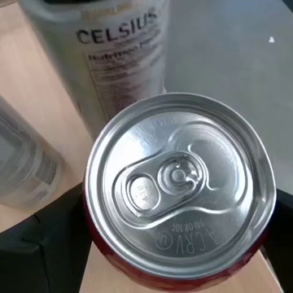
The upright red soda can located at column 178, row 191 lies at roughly 8 cm from the camera.
